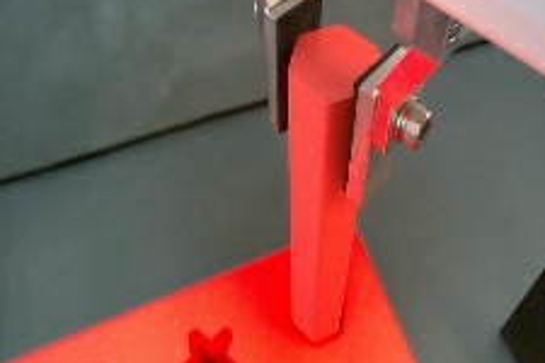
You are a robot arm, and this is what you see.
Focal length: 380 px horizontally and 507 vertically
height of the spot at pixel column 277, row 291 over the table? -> It's 49 millimeters up.
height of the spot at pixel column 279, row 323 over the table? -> Its height is 49 millimeters.
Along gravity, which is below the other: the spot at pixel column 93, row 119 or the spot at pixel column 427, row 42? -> The spot at pixel column 93, row 119 is lower.
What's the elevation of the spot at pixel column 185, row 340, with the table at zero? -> It's 48 millimeters up.
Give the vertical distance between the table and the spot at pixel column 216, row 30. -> Its height is 53 millimeters.
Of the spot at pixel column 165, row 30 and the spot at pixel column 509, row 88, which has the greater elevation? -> The spot at pixel column 165, row 30 is higher.
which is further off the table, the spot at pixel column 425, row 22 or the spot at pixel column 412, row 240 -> The spot at pixel column 425, row 22 is higher.
